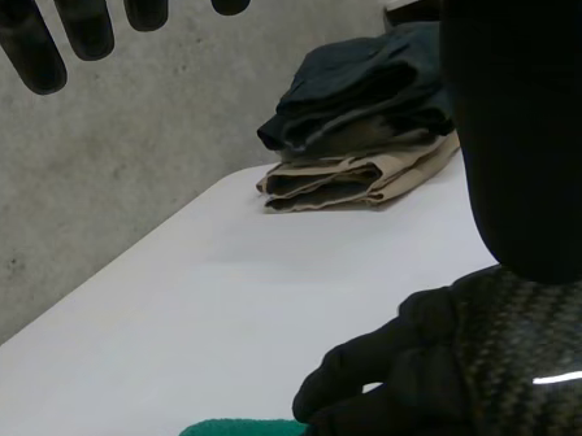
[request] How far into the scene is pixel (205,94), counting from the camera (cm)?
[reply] Approximately 92.6 cm.
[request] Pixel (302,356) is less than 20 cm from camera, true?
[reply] Nope.
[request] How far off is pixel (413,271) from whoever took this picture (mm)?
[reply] Approximately 420 mm.
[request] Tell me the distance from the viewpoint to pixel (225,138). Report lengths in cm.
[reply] Approximately 96.1 cm.
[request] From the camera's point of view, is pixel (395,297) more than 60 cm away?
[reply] Nope.
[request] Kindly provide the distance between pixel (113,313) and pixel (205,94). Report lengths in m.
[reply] Approximately 0.504 m.
